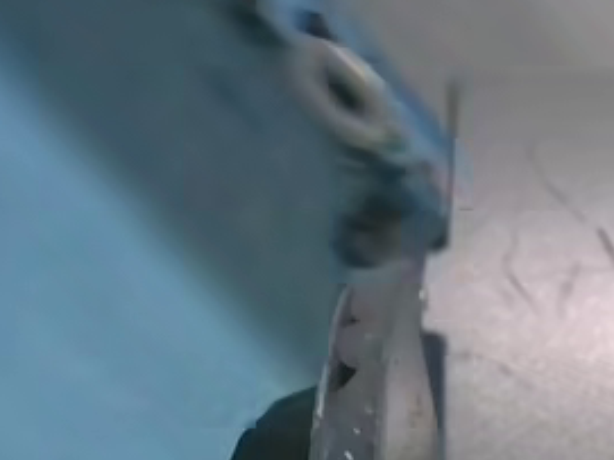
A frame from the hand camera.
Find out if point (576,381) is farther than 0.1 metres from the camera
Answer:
No
